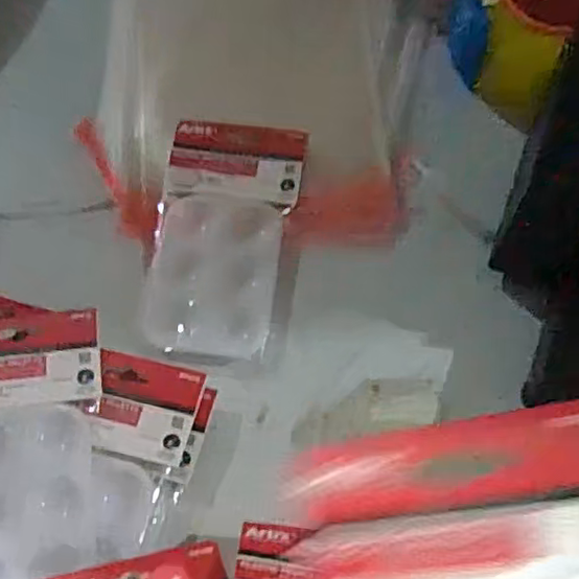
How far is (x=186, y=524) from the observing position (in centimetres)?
37.0

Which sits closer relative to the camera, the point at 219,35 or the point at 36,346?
the point at 36,346

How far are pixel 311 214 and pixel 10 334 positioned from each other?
224mm

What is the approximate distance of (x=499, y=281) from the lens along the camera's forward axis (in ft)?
1.484

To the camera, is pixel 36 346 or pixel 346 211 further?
pixel 346 211

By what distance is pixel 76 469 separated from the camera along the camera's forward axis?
36.9 centimetres

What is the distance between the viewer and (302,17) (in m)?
0.578

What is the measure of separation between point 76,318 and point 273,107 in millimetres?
237

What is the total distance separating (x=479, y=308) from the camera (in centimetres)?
44.8

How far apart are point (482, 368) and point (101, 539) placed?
26.4 cm

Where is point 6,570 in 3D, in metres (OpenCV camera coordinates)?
(-0.159, 0.157, 0.338)

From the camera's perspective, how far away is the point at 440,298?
457 mm

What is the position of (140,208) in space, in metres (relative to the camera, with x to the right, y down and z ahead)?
(-0.110, -0.057, 0.486)

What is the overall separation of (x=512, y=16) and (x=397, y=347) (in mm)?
260

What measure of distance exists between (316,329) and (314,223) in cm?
8.2

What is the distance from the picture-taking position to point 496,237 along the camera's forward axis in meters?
0.463

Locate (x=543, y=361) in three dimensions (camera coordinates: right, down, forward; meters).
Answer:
(0.162, 0.047, 0.414)

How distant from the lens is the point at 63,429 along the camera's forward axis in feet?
1.248

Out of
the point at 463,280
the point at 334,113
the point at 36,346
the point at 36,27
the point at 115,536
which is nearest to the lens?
the point at 115,536

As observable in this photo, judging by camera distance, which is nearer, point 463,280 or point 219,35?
point 463,280

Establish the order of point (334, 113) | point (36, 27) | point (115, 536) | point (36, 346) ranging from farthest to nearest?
1. point (36, 27)
2. point (334, 113)
3. point (36, 346)
4. point (115, 536)

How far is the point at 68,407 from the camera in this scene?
0.388m

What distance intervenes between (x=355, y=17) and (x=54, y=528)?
0.462m
